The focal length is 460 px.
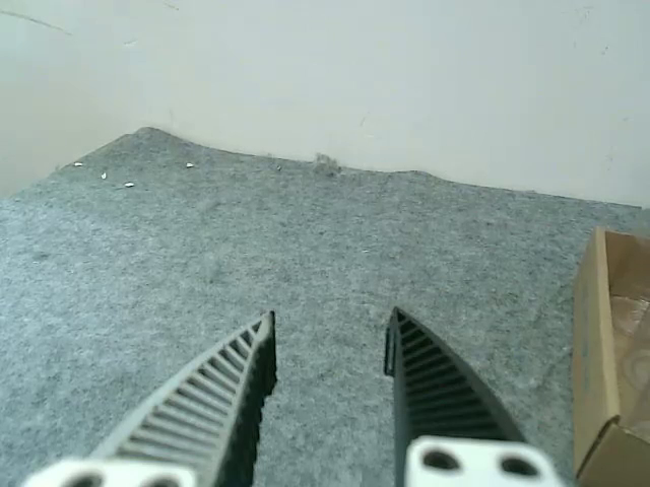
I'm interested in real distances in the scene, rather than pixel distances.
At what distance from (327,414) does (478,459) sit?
190 millimetres

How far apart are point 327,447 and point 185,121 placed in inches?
17.28

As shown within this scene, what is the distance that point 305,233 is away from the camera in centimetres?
39.7

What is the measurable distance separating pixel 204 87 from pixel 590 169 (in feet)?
1.33

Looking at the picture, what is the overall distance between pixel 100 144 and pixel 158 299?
38.6cm

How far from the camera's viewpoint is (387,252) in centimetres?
37.1

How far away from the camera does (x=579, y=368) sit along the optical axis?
9.89 inches

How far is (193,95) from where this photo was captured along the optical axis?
52.8cm

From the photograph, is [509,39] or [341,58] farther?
[341,58]

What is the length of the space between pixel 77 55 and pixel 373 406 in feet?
1.79

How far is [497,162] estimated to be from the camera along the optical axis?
0.45 m

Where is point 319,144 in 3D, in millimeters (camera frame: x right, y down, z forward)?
(-5, -111, 502)

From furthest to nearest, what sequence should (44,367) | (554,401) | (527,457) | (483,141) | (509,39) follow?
(483,141) > (509,39) > (44,367) > (554,401) > (527,457)

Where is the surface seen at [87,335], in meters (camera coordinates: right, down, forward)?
(-0.158, 0.060, 0.309)

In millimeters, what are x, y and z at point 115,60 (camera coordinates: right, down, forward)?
(-245, -218, 540)

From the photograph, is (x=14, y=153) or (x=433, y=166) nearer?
(x=433, y=166)

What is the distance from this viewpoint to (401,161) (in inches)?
18.88

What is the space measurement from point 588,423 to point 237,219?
0.31 meters

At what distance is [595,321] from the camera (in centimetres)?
24.0

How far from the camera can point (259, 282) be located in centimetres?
34.7

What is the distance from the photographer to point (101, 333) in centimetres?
30.9

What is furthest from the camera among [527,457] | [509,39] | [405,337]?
[509,39]

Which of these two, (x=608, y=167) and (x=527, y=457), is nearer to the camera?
(x=527, y=457)
